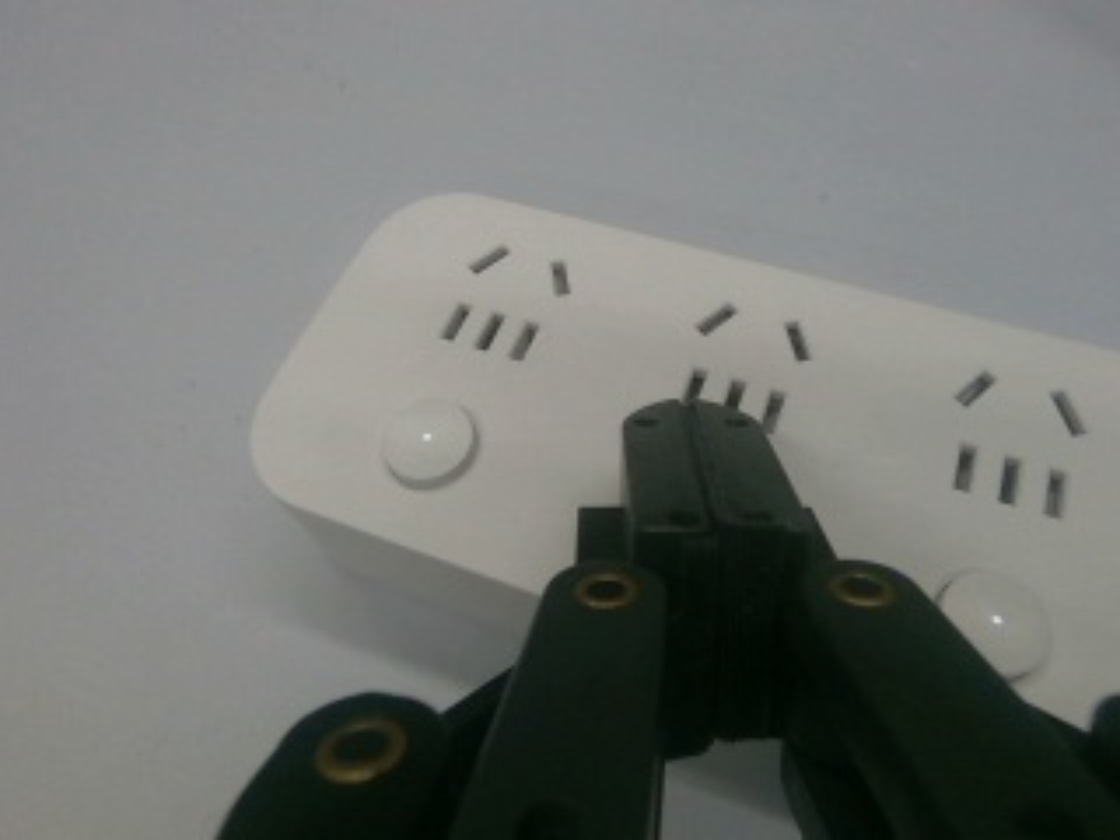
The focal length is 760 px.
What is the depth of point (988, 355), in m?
0.123
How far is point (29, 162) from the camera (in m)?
0.204
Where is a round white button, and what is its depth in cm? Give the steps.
Pixel: (428, 446)
Opposite edges: (383, 444), (474, 444)
Size in the image = 474 − 383 = 91 px
Actual size ≈ 1.4 cm
Depth = focal length × actual size / size in the image = 760 × 1.4 / 91 = 11.7 cm
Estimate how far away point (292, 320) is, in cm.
17.3
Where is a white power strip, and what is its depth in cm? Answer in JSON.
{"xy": [1100, 491], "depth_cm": 11.0}
